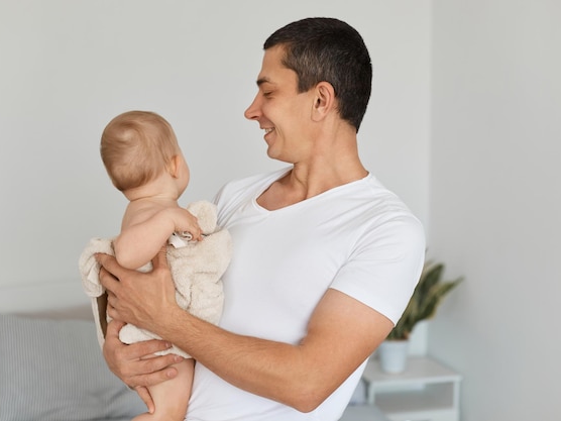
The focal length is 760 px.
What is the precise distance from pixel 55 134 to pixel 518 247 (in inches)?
73.0

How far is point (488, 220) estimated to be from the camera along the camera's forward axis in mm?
2994

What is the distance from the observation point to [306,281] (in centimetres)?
149

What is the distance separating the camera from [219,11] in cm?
324

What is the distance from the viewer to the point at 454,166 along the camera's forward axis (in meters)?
3.30

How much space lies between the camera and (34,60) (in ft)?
9.98

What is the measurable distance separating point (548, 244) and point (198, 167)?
1.45 metres

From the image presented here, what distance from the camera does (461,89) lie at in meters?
3.22

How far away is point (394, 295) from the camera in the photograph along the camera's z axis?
4.65ft

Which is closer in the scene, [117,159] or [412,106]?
[117,159]

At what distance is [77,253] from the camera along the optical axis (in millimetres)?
3157

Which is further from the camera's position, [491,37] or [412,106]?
[412,106]

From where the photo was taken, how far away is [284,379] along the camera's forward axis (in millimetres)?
1349

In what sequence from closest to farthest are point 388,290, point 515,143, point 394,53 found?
point 388,290, point 515,143, point 394,53

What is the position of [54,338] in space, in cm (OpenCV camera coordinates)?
(-85, 48, 285)

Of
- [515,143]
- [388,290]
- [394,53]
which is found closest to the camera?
[388,290]

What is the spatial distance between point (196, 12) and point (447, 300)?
1.64 m

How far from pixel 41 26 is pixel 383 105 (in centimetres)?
152

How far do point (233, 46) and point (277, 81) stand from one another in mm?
1731

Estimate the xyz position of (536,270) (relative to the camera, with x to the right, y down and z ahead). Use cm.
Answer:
(90, 21, 269)

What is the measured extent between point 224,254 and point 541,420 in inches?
65.7

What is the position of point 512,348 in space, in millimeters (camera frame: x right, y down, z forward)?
(864, 516, 2856)

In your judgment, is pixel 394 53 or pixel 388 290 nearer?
pixel 388 290
